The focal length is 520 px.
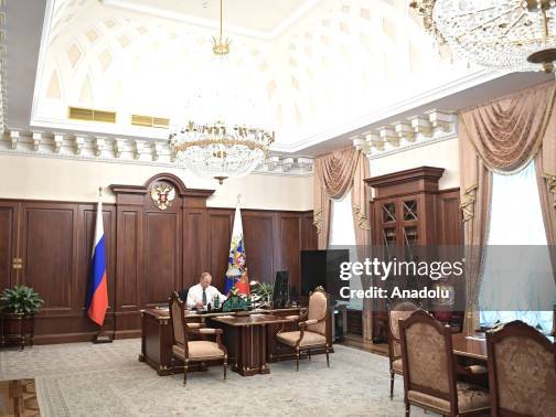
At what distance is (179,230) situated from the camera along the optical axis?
982 centimetres

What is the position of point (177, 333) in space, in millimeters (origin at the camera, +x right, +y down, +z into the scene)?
(-1195, 1481, 6075)

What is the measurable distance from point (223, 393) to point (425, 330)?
8.19 feet

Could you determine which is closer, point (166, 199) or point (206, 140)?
point (206, 140)

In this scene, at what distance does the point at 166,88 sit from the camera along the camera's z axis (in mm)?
9322

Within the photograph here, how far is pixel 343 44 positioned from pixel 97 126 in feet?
14.1

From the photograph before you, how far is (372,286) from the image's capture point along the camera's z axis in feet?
29.0

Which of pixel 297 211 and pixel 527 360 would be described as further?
pixel 297 211

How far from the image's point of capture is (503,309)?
22.2 feet

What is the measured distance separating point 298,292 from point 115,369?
186 inches

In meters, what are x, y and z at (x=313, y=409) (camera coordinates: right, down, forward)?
(0.34, 1.91, 4.90)

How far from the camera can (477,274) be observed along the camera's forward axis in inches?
272

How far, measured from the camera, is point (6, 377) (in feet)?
20.0

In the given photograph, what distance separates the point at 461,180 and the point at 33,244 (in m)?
6.95

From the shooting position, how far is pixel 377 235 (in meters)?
8.49

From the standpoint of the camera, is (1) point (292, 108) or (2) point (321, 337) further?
(1) point (292, 108)

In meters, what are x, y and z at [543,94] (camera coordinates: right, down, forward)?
(3.15, -1.36, 6.21)

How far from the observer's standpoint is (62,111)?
27.7 feet

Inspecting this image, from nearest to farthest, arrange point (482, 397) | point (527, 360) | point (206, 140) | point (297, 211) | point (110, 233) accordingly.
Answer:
1. point (527, 360)
2. point (482, 397)
3. point (206, 140)
4. point (110, 233)
5. point (297, 211)

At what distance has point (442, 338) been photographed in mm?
3844

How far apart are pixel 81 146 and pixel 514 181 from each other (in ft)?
22.5

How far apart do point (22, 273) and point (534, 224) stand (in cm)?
781

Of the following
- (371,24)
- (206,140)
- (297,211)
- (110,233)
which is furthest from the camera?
(297,211)
